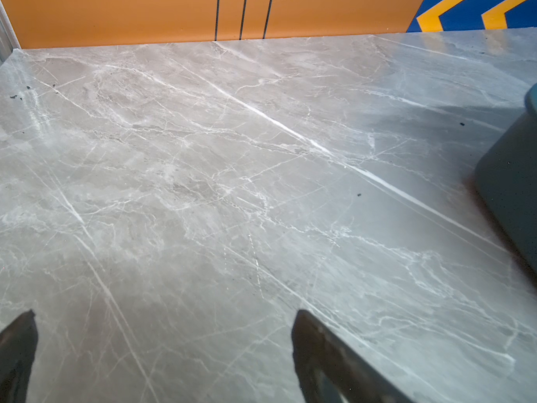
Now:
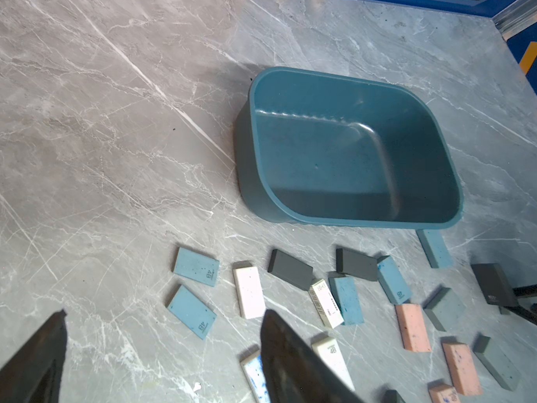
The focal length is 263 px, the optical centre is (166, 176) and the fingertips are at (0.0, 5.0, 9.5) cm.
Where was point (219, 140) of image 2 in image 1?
[451, 210]
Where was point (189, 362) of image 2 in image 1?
out of view
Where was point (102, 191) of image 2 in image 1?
[261, 293]
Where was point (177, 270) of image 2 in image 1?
out of view
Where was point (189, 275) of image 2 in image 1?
out of view
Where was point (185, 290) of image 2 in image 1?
out of view
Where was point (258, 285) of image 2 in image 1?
out of view
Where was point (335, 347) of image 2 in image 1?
out of view
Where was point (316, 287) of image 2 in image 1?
out of view
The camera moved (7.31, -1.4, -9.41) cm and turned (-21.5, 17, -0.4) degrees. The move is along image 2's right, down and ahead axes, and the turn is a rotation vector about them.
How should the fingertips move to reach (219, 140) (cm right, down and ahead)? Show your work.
Same point in image 1: (451, 210)
Lens distortion: small
Without the rotation = (451, 210) rotated by (21.5, -17, 0.4) degrees = (323, 114)
Disparity in x = 323 - 219 = 104 px
Pixels from centre = 323 - 166 = 157 px
Depth = (focal length * move right - pixels from centre * move ahead) / disparity = (263 * 7.31 - 157 * (-9.41)) / 104 = (1922.53 - (-1477.37)) / 104 = 3399.9 / 104 = 32.7 cm
Right of the camera ~ 6.6 cm
Down from the camera ~ -4.2 cm
Offset = (right, down, depth) - fingertips = (6.6, -4.2, 32.7) - (0.0, 5.0, 9.5) = (6.6, -9.2, 23.2) cm
Would closing now pinch that exact spot? no
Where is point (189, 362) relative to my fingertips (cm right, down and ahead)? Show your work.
Same point in image 1: out of view, so can't triangulate
Depth ~ 24.3 cm
Right of the camera ~ 2.2 cm
Down from the camera ~ 16.2 cm
Offset = (right, down, depth) - fingertips = (2.2, 16.2, 24.3) - (0.0, 5.0, 9.5) = (2.2, 11.2, 14.8) cm
Would closing now pinch that exact spot? no
